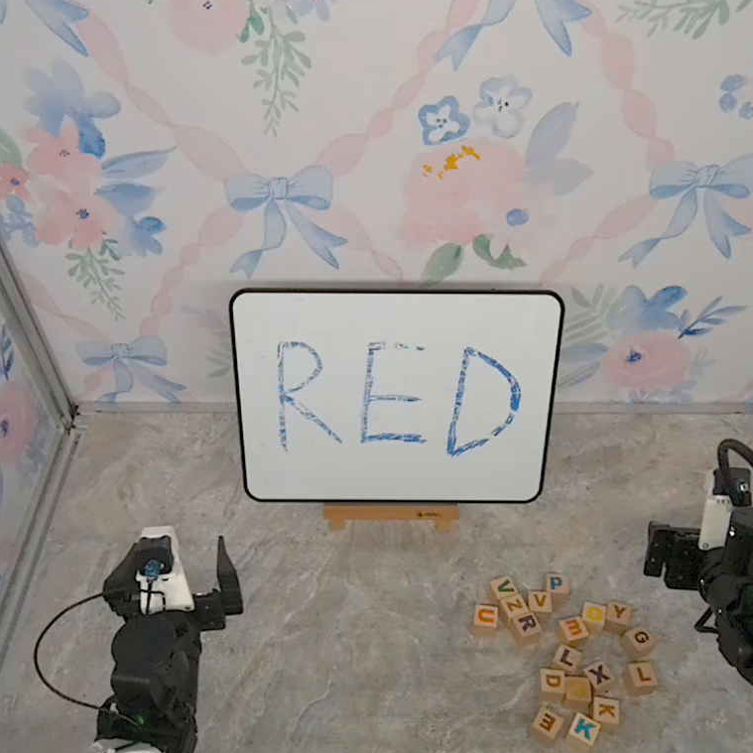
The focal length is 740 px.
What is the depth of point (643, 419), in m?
1.226
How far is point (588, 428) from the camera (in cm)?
121.9
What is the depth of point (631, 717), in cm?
91.0
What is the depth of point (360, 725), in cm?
90.2
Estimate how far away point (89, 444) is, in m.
1.202
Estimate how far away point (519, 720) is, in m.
0.904
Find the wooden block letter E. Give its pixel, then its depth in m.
(548, 723), 0.875 m
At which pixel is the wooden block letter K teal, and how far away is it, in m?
(581, 732), 0.865 m
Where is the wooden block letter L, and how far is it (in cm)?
(642, 677), 91.2 cm
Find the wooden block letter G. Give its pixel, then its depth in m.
(641, 641), 0.942 m
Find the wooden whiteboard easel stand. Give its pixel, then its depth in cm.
(443, 515), 104.1 cm
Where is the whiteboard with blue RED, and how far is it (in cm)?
(343, 396), 98.4 cm
